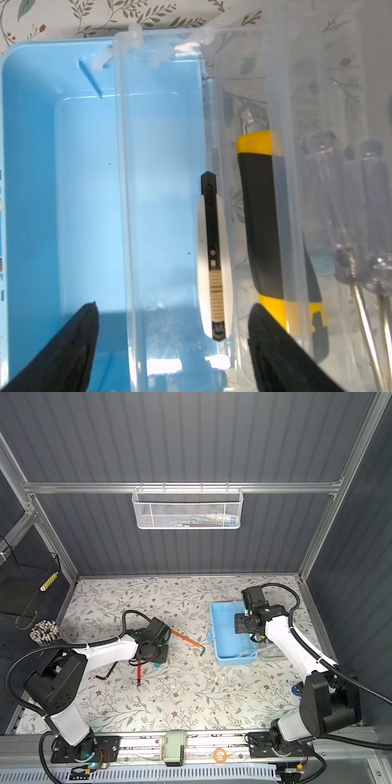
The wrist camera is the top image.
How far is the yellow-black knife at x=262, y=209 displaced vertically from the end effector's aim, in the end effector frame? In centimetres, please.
1.4 cm up.
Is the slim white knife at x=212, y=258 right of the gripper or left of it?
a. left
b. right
b
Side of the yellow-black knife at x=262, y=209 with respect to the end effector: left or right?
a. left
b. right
b
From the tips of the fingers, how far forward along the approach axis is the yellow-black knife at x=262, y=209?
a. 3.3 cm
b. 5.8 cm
b
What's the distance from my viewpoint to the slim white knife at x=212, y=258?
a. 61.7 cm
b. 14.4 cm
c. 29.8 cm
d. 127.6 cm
b
